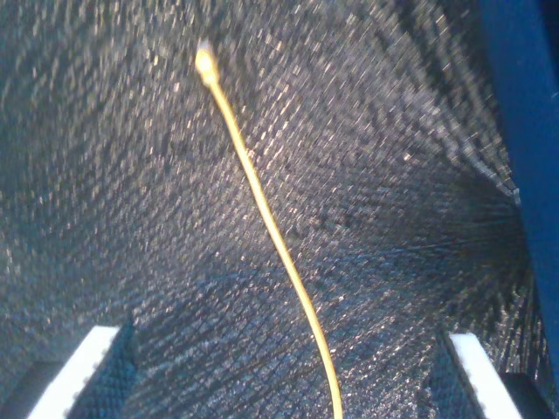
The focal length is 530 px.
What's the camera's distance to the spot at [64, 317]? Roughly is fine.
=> 40 centimetres.
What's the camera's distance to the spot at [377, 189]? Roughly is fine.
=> 42 centimetres.
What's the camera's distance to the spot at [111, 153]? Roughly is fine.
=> 42 centimetres.
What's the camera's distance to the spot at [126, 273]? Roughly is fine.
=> 40 centimetres.
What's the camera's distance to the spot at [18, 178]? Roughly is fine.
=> 42 centimetres.
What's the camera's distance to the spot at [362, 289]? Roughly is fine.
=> 41 centimetres.
